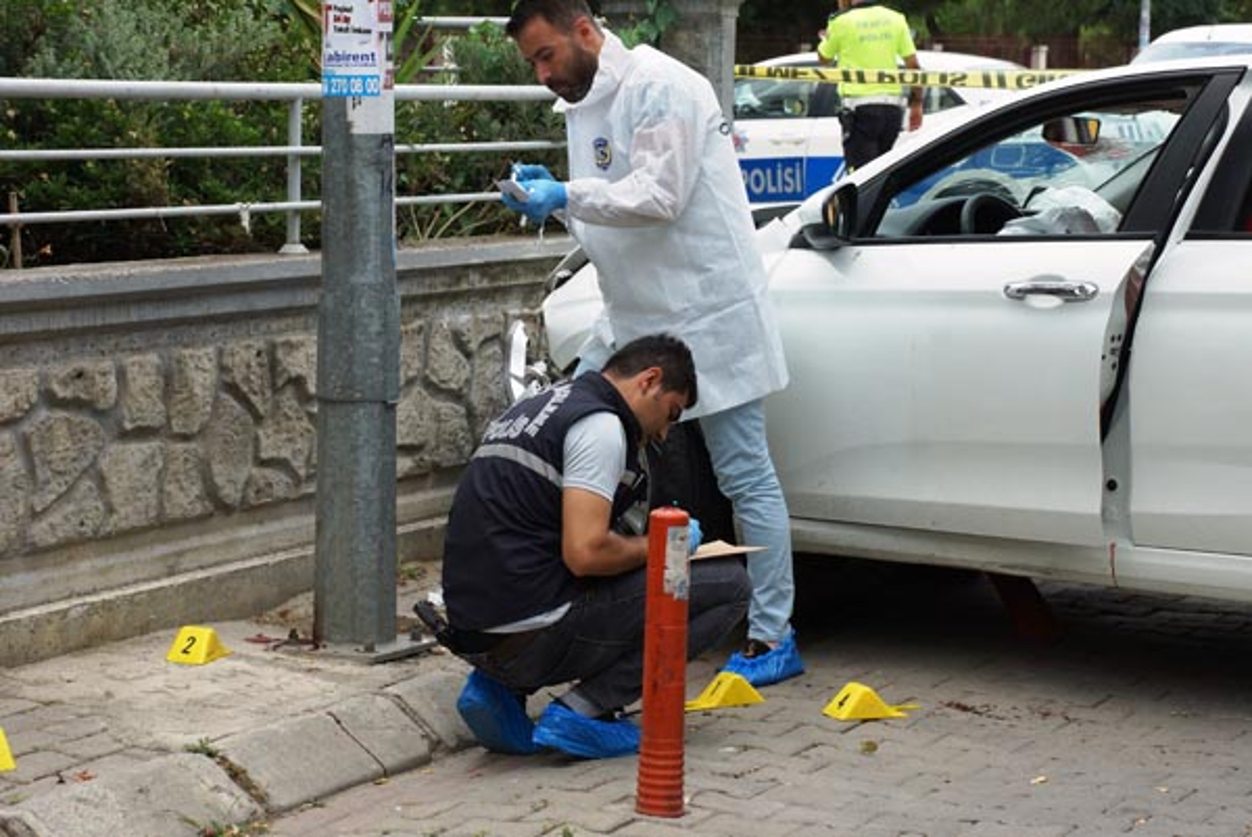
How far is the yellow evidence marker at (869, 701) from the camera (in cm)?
964.5
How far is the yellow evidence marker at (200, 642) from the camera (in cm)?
982.3
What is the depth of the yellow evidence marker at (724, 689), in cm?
975.3
